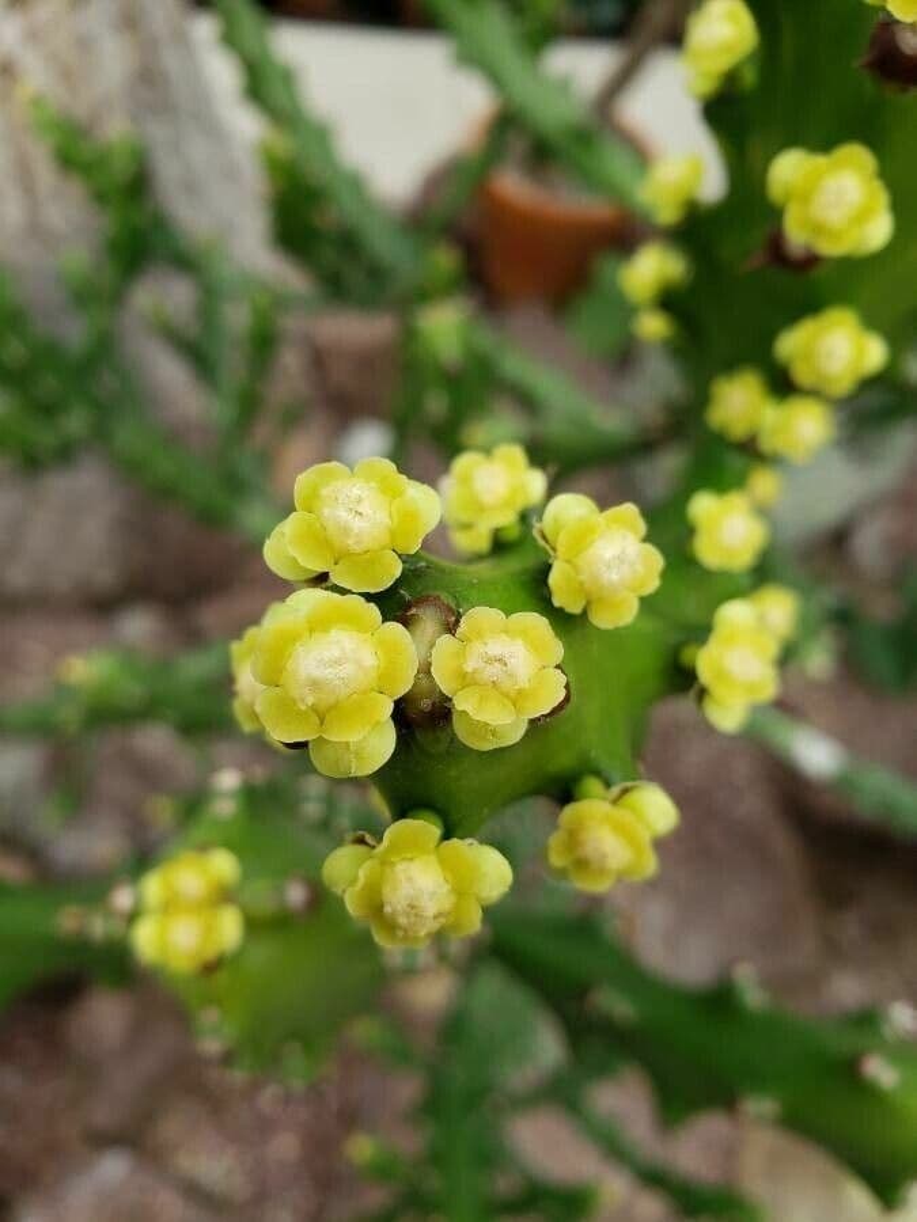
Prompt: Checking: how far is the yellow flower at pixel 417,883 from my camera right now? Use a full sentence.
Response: The range from the camera to the yellow flower at pixel 417,883 is 14.6cm.

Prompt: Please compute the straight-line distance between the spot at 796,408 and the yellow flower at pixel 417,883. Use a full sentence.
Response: distance from the spot at 796,408 to the yellow flower at pixel 417,883 is roughly 8.2cm

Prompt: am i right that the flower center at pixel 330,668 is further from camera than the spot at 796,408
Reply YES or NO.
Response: NO

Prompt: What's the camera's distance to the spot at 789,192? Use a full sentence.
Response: Along the camera's viewing axis, the spot at 789,192 is 17.8cm out.

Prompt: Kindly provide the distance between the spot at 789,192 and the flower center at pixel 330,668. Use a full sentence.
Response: The straight-line distance between the spot at 789,192 and the flower center at pixel 330,668 is 7.6cm.

